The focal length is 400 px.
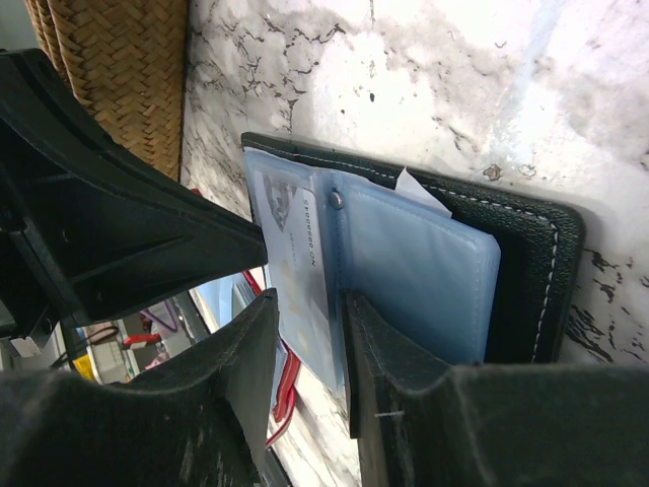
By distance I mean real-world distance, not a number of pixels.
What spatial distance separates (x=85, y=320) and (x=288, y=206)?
0.10m

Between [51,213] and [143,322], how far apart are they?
290.5 centimetres

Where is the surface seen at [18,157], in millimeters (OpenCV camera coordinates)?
(-102, -29, 130)

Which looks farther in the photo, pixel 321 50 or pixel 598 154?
pixel 321 50

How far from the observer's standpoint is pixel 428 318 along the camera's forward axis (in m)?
0.10

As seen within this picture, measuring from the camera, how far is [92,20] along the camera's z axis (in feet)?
0.60

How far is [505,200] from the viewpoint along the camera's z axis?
0.08 meters

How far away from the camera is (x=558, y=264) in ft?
0.25

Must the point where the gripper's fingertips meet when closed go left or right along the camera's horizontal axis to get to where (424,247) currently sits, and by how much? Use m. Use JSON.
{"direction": "right", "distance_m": 0.030}

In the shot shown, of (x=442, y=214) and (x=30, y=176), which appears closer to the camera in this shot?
(x=442, y=214)

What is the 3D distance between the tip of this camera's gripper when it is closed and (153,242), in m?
0.07

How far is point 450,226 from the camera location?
89 mm

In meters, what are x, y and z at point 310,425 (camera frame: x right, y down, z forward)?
(-0.011, 0.113, 0.250)

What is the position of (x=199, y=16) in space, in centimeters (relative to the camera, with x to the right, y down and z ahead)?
(-6.5, -11.6, 19.8)

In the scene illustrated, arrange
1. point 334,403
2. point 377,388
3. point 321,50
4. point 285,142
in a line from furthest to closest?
point 334,403
point 285,142
point 321,50
point 377,388

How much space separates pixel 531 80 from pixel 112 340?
8.985 feet

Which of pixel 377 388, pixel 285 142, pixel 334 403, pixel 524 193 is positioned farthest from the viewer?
pixel 334 403

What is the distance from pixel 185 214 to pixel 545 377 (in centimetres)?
15.1

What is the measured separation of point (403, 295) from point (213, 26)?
0.523 ft

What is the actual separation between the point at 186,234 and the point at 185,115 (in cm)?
14.1

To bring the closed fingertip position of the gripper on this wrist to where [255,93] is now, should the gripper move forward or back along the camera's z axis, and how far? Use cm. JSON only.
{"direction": "forward", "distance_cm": 2.4}

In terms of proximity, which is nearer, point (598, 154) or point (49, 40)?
point (598, 154)

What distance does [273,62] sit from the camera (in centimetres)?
15.2

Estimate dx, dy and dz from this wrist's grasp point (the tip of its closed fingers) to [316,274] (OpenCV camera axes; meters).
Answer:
(0.002, -0.009, -0.003)

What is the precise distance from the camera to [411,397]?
1.68 inches

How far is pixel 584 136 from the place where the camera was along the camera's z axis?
70 mm

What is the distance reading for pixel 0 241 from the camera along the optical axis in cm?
13.5
